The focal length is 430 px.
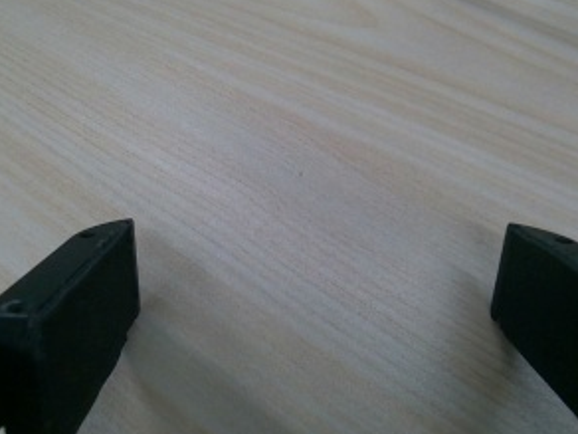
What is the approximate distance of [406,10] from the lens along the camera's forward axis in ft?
0.498

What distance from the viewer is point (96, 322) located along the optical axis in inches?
2.72

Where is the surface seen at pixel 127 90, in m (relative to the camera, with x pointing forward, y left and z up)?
(0.131, 0.050, 0.039)

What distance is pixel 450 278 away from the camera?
10.7 centimetres

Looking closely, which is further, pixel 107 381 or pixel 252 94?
pixel 252 94

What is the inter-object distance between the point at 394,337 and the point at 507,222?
0.045 m

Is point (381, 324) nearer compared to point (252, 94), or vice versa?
point (381, 324)

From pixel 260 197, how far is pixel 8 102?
8.5 centimetres

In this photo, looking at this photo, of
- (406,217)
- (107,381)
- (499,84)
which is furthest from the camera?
(499,84)

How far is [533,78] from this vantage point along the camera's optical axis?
5.45 inches

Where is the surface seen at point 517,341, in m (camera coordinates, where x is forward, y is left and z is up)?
(0.091, -0.047, -0.026)

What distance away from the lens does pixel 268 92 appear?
0.433ft

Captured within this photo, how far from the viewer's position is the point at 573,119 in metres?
0.131

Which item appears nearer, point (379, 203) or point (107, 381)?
point (107, 381)

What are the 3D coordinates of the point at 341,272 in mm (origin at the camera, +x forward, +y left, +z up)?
(106, -13, -14)

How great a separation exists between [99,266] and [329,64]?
0.327 ft

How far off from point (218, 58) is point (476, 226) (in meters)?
0.093

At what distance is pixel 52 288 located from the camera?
2.36 inches

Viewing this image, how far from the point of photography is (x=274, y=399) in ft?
0.304

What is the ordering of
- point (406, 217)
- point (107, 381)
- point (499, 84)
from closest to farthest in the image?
point (107, 381) → point (406, 217) → point (499, 84)

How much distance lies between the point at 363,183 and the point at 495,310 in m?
0.045

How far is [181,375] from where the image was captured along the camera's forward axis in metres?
0.094

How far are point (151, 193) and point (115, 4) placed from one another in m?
0.082
